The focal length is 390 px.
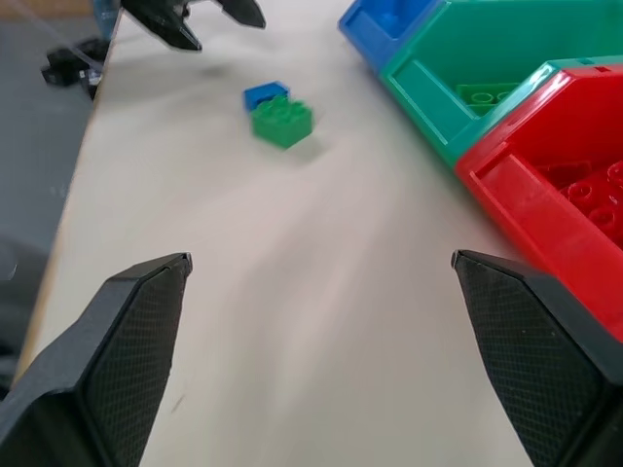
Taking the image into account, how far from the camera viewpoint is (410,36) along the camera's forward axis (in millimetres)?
273

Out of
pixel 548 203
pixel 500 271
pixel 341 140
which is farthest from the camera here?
pixel 341 140

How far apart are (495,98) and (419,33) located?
0.069 m

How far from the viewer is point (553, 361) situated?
6.6 centimetres

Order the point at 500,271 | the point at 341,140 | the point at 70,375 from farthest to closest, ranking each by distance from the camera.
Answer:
the point at 341,140 > the point at 500,271 > the point at 70,375

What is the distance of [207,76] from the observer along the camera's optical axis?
0.341 metres

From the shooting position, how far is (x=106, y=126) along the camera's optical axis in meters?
0.279

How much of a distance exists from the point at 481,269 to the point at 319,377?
85mm

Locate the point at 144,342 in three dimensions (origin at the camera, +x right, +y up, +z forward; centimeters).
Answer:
(-3.1, -2.1, 7.3)

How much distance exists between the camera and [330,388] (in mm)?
148

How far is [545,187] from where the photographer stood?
17.3 centimetres

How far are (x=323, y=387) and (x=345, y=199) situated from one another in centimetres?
11.3

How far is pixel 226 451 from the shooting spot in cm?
13.0

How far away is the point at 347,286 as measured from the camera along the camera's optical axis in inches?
7.20

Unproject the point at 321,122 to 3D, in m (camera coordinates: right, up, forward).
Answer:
(0.011, 0.084, 0.291)

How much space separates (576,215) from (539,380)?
4.78 inches

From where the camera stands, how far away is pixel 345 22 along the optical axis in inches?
13.86

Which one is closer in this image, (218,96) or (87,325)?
(87,325)

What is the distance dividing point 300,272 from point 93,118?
0.703 feet

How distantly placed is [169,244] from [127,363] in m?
0.142

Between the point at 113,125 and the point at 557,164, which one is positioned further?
the point at 113,125

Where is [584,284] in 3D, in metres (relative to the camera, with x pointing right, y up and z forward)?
(0.110, -0.021, 0.151)

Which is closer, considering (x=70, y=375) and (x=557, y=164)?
(x=70, y=375)
